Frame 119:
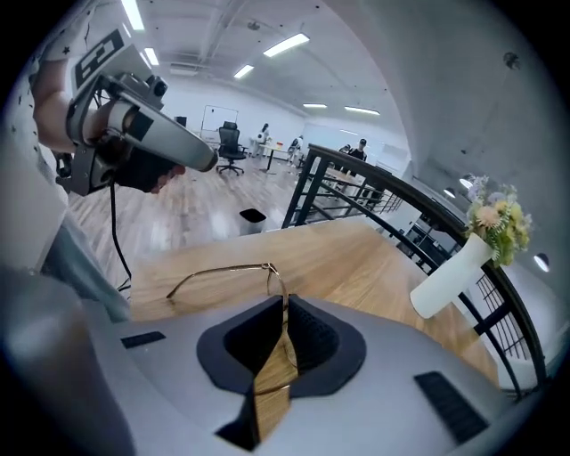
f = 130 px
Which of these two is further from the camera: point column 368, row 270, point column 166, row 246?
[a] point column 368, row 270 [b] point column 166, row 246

[b] point column 166, row 246

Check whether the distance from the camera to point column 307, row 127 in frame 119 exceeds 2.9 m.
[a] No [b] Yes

[b] Yes

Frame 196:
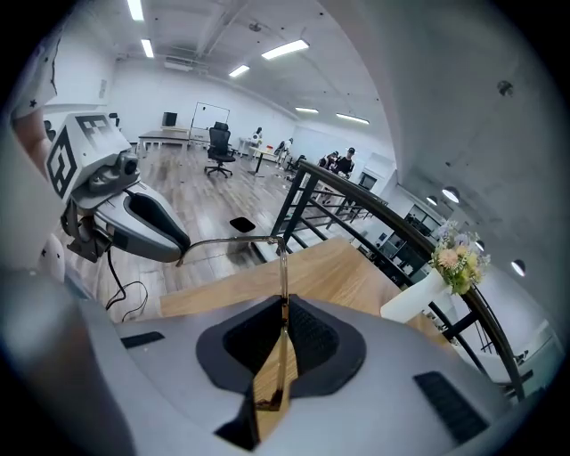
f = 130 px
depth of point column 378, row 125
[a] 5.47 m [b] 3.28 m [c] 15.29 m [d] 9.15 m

[b] 3.28 m

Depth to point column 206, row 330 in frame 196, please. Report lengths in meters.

0.05 m

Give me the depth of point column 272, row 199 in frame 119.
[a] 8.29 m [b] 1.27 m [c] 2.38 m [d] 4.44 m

[c] 2.38 m

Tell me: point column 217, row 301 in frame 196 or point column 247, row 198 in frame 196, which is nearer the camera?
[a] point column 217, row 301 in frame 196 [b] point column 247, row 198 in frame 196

[a] point column 217, row 301 in frame 196

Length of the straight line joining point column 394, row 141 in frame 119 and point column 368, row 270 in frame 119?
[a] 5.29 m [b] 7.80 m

[a] 5.29 m

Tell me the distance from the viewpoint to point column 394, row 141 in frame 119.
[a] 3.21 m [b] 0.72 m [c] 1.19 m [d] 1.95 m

[a] 3.21 m

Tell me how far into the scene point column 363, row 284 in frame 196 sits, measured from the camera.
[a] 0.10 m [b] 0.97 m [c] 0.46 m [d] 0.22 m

[c] 0.46 m

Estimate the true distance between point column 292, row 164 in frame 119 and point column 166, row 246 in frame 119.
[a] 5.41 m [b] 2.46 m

[a] 5.41 m

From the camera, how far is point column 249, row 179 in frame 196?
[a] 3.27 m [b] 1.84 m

[a] 3.27 m

